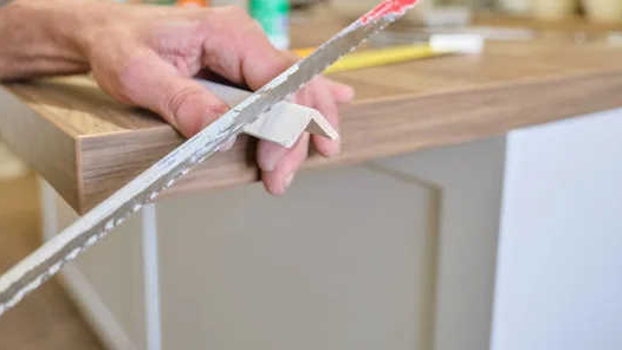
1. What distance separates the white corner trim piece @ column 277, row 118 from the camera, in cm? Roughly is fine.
69 cm
